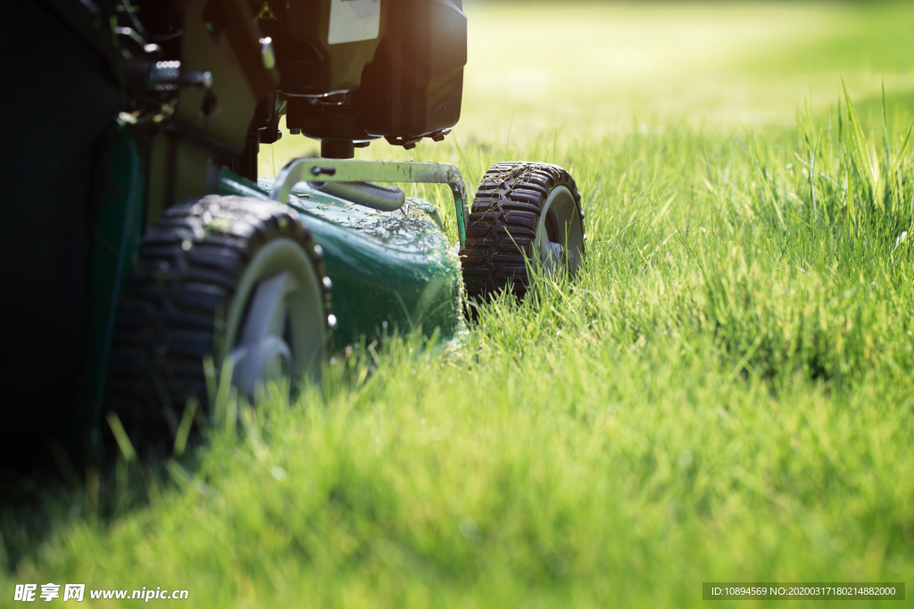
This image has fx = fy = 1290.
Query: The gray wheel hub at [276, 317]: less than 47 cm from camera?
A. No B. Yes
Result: A. No
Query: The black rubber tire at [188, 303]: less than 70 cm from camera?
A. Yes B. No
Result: B. No
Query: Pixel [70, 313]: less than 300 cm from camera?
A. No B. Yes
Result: B. Yes
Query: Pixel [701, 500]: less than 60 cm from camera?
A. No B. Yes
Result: A. No
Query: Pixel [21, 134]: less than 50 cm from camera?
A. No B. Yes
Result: A. No
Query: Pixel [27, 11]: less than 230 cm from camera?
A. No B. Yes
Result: B. Yes
